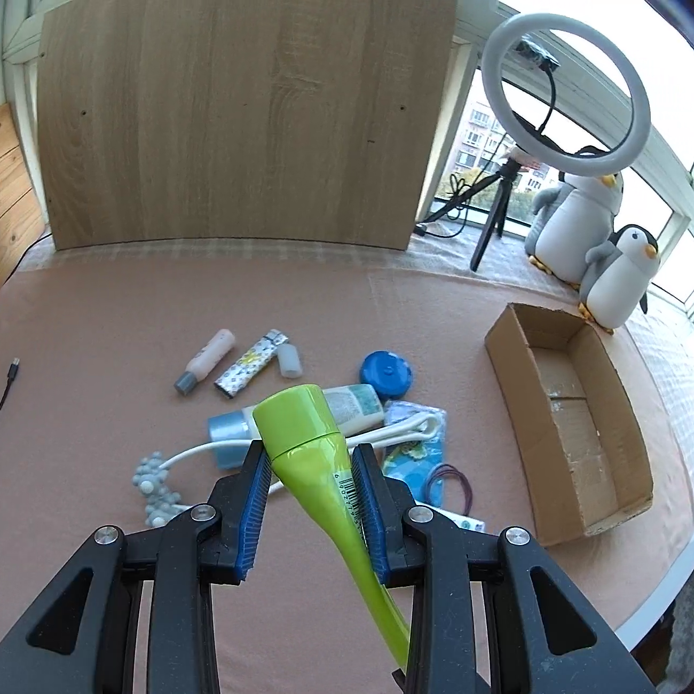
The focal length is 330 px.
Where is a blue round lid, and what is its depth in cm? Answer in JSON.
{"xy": [387, 373], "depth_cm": 30.2}
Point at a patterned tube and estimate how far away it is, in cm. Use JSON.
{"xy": [251, 363], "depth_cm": 29.5}
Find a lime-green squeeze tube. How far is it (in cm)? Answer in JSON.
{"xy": [304, 427], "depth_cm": 11.1}
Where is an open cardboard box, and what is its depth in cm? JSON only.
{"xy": [507, 341], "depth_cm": 31.0}
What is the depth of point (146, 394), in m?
0.27
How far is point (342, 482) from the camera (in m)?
0.10
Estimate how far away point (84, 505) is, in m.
0.20
